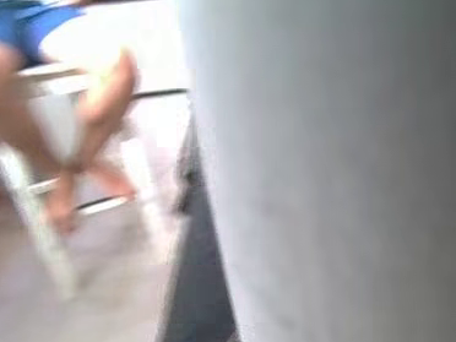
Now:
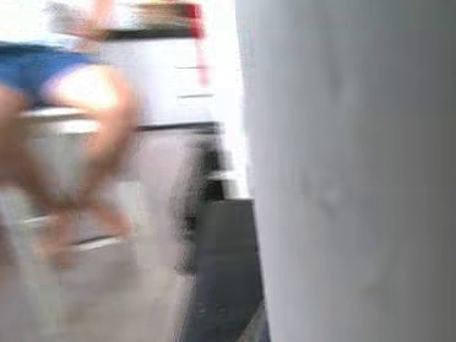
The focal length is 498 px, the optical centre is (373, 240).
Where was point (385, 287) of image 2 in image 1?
out of view
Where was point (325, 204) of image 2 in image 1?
moved
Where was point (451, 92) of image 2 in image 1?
out of view
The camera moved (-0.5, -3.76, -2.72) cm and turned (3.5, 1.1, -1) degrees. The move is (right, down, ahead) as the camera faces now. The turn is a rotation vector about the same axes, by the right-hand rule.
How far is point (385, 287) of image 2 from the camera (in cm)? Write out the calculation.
In image 1: out of view, so can't triangulate
Estimated depth ≈ 5.0 cm
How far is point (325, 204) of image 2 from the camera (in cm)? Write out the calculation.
In image 1: it moved, so can't triangulate
Estimated depth ≈ 5.0 cm
